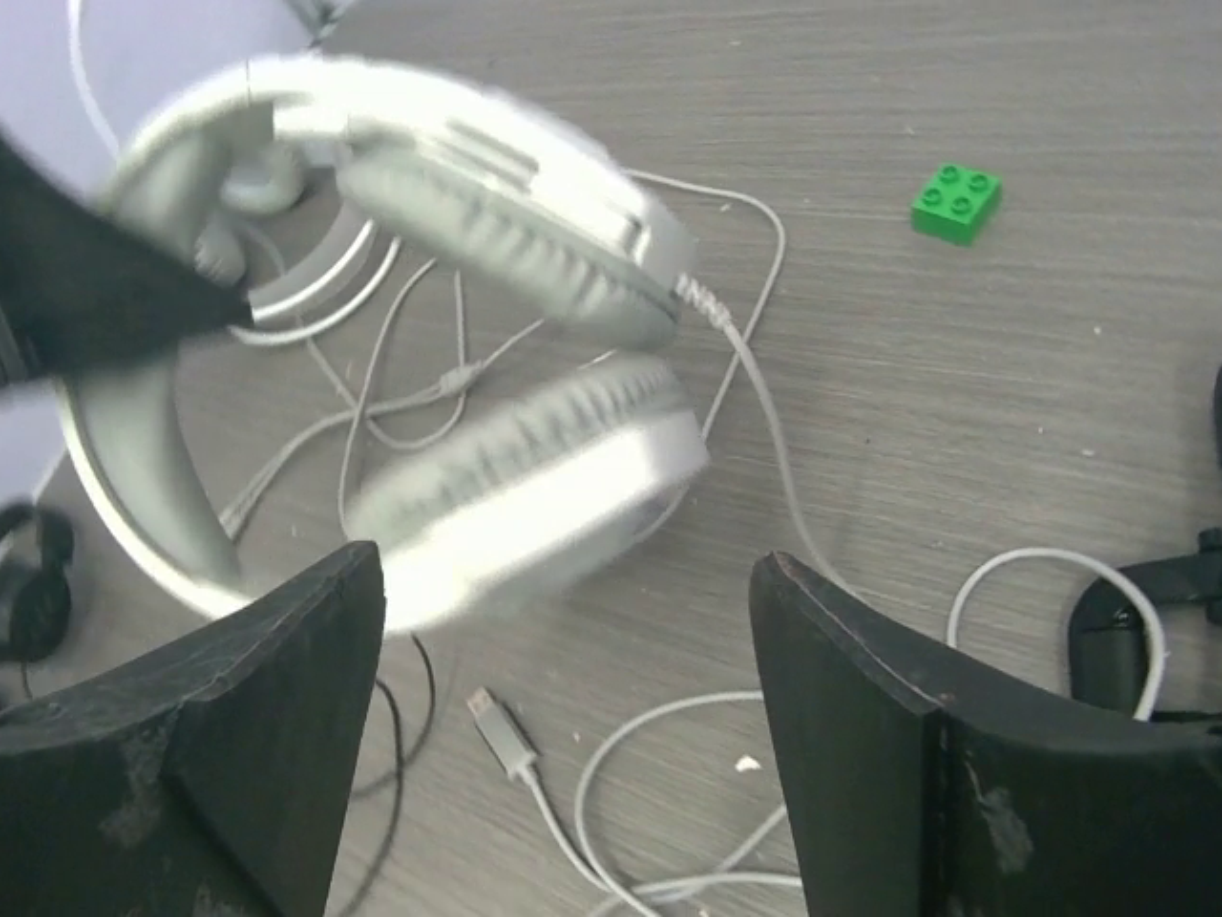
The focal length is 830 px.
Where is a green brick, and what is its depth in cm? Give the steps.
Pixel: (957, 201)
Opposite edges: (922, 193), (992, 215)
Span in the image = √((992 − 922)² + (215 − 193)²) = 73 px
Real span ≈ 3.6 cm
Depth = focal length × real span ÷ span in the image = 830 × 3.6 ÷ 73 = 40.9 cm
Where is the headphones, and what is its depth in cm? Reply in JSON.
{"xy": [508, 511], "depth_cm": 22.4}
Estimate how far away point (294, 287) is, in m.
0.633
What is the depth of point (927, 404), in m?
0.403
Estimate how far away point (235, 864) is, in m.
0.087
